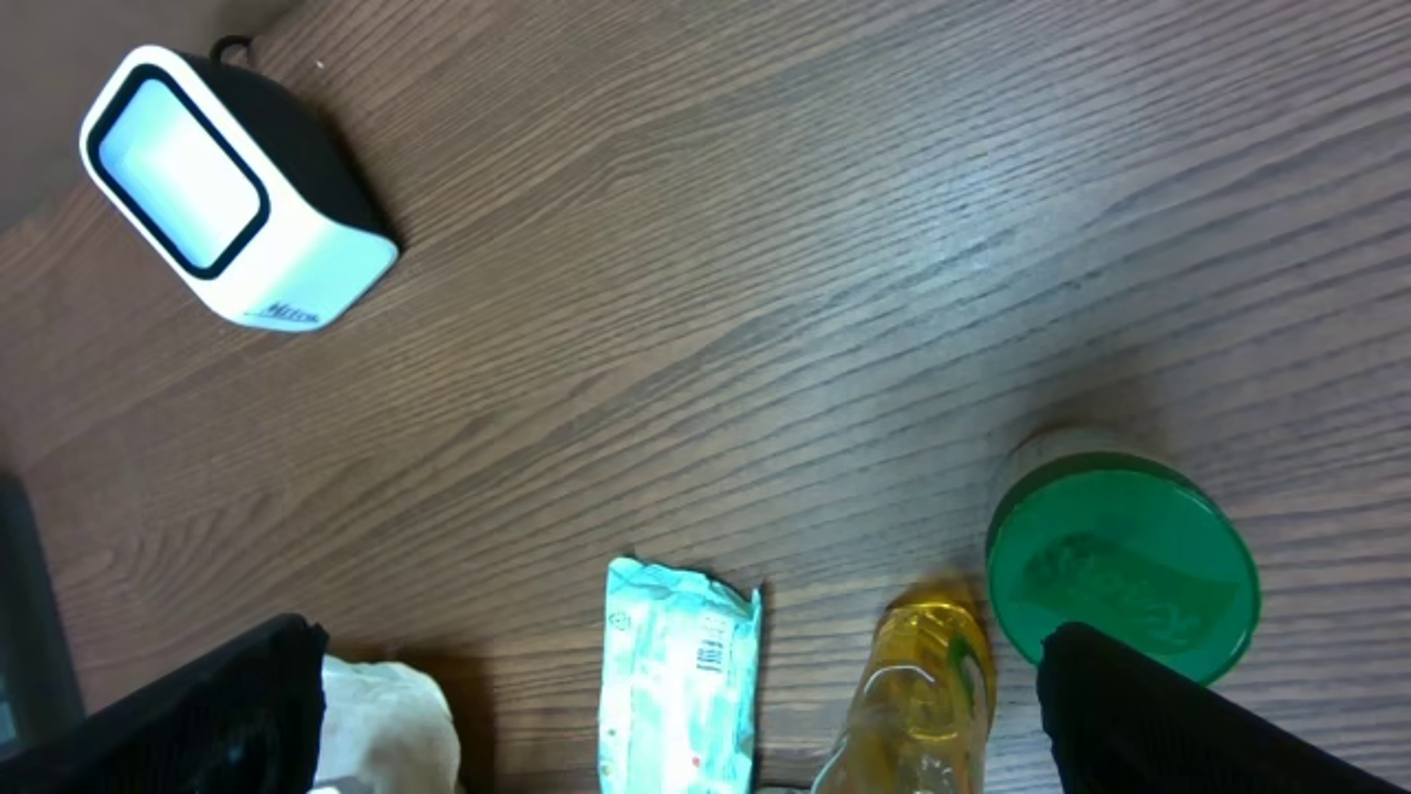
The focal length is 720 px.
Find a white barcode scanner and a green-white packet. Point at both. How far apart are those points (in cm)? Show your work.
White barcode scanner: pixel (217, 164), depth: about 32.8 cm
Green-white packet: pixel (684, 627), depth: about 31.5 cm
Offset in the image plane: about 30.1 cm
Depth offset = 32.8 - 31.5 = 1.3 cm
Distance = sqrt(offset in the image plane^2 + depth offset^2) = sqrt(30.1^2 + 1.3^2) = 30.1 cm
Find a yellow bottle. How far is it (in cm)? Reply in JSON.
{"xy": [913, 737], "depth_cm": 21.2}
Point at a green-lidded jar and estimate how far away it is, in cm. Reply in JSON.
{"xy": [1114, 548], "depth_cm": 19.1}
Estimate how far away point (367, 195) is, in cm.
38.9
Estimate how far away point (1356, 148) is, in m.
0.226
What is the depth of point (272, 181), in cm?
32.6
